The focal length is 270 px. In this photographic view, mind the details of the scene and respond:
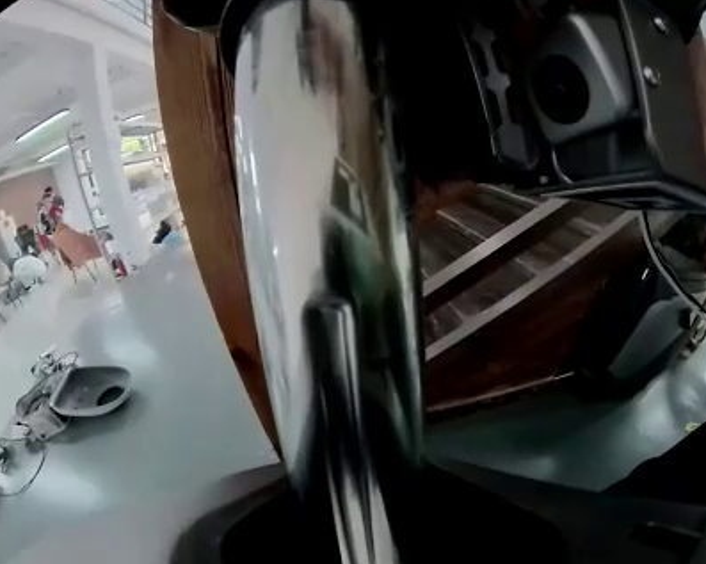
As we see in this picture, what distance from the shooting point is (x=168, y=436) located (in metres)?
0.86

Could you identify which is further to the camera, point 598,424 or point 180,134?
point 598,424

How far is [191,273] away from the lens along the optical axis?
225.1cm

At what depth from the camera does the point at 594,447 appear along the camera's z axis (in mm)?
702

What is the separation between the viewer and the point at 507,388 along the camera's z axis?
0.93m

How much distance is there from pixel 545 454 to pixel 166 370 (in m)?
1.77

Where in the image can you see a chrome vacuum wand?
(329,225)

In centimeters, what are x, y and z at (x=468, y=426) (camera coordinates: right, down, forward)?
(44.7, 54.5, 88.9)

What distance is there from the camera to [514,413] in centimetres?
90.3

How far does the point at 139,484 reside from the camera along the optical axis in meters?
0.66

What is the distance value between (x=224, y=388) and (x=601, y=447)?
162.3cm

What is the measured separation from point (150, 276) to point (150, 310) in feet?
2.54

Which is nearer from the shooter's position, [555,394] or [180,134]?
[180,134]

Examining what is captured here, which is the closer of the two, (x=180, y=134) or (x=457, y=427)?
(x=180, y=134)

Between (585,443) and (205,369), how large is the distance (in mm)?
1735

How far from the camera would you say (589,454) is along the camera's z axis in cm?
68.5

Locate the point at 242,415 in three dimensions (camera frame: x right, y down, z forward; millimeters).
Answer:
(-452, 527, 962)

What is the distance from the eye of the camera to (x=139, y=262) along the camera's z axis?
8.216ft
